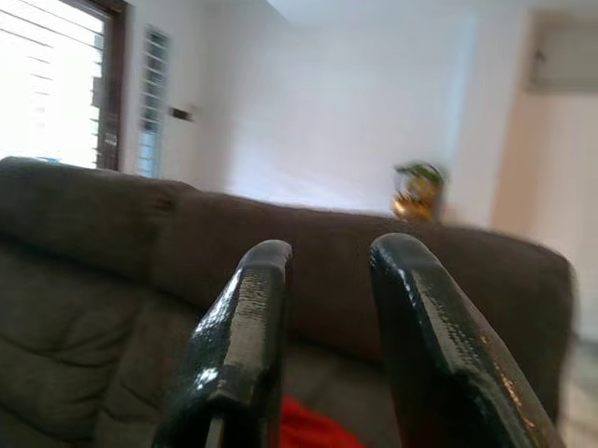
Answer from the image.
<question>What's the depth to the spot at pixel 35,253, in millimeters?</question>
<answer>That's 913 millimeters.</answer>
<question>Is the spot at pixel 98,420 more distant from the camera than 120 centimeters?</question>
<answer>No.</answer>
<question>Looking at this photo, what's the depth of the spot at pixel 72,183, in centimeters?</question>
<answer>About 86.9 centimeters.</answer>
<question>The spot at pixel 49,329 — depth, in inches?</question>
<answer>Depth: 32.8 inches.</answer>
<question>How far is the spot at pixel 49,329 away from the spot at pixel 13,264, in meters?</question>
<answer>The distance is about 0.213 meters.</answer>
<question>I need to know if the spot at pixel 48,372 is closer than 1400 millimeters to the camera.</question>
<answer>Yes.</answer>
